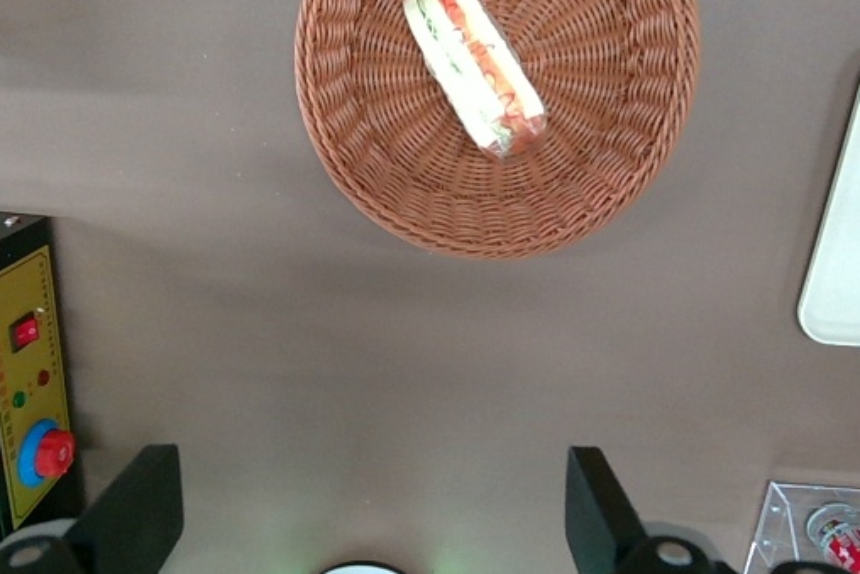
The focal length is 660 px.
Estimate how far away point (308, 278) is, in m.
0.595
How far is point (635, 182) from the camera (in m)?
0.497
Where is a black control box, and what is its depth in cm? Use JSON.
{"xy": [17, 390], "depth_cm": 54.4}
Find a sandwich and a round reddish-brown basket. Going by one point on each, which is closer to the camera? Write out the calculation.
Sandwich: at (474, 66), depth ~ 43.5 cm
Round reddish-brown basket: at (358, 153), depth ~ 52.1 cm
Depths: 43.5 < 52.1
Closer: sandwich
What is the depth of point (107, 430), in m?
0.654
